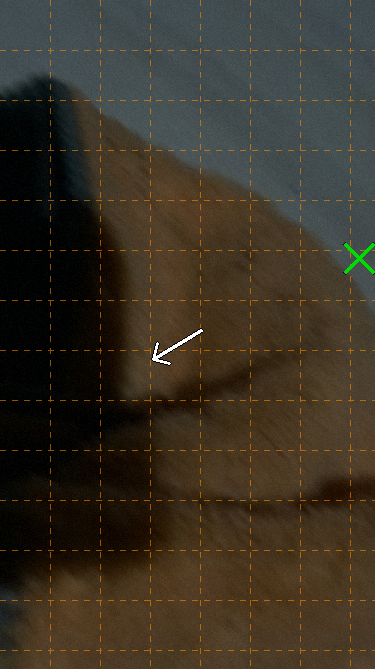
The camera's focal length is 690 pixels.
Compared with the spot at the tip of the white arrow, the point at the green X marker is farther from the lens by 35 mm.
